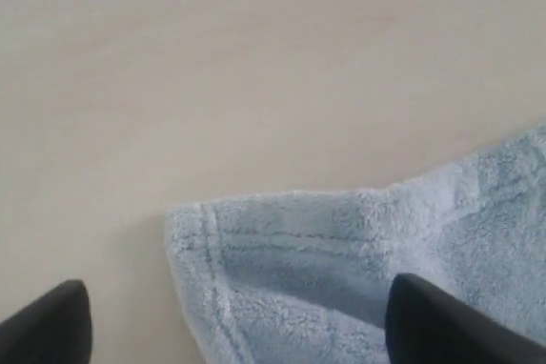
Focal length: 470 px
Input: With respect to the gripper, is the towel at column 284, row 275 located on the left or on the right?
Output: For the towel at column 284, row 275, it's right.
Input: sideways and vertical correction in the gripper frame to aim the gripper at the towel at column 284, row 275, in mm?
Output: It's 17 mm to the right and 24 mm down in the gripper's frame.
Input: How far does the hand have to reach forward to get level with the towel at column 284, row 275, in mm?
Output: About 73 mm.
